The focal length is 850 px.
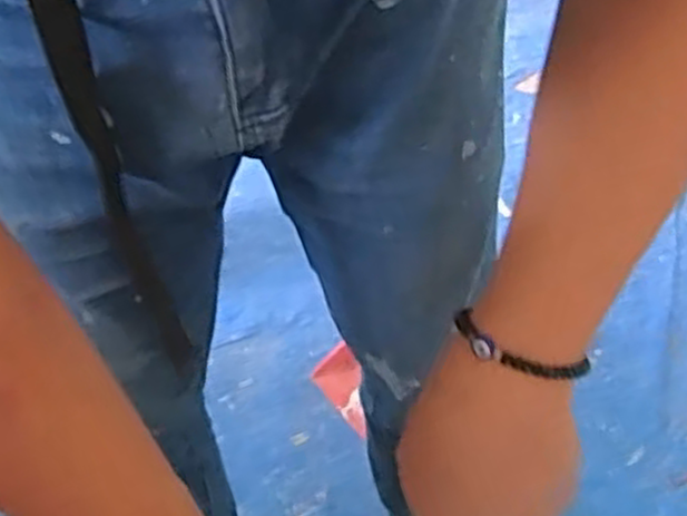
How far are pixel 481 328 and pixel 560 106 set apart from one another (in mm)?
96

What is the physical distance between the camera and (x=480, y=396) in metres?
0.350

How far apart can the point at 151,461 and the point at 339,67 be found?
0.784 ft

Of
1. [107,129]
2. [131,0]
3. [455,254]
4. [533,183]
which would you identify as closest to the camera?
[533,183]

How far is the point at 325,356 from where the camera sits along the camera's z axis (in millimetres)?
1328

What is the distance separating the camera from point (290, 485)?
119.1cm

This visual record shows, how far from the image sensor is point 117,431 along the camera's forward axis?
39.7 cm

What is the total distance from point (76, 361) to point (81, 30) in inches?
7.62

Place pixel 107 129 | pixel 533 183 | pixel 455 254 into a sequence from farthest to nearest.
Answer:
pixel 455 254 > pixel 107 129 > pixel 533 183

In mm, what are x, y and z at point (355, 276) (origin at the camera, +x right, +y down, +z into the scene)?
(10, 14, 605)

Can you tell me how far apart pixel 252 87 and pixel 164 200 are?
11.2 cm

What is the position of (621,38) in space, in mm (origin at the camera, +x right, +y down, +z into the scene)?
(106, -83, 315)

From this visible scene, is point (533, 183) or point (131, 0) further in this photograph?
point (131, 0)

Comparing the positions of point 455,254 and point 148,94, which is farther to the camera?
point 455,254

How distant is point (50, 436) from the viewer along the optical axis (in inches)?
14.36

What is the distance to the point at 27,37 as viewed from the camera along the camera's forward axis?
0.500 meters

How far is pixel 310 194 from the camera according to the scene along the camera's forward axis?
0.571m

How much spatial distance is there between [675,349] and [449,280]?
0.933 m

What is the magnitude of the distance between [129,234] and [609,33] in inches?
13.02

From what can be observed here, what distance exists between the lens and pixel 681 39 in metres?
0.302

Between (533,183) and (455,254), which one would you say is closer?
(533,183)

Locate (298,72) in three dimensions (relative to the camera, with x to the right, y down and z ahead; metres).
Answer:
(-0.022, -0.103, 0.497)

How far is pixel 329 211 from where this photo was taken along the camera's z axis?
0.577 meters
